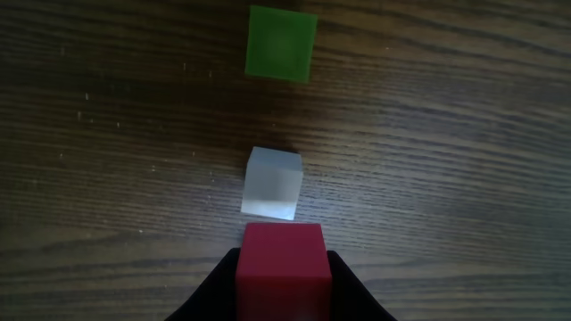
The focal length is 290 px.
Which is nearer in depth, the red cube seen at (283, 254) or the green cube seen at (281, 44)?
the red cube
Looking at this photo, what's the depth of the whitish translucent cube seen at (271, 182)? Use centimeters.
13.9 centimeters
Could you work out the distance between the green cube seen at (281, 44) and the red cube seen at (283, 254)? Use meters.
0.079 meters
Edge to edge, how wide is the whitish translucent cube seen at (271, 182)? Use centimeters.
2.7 centimeters
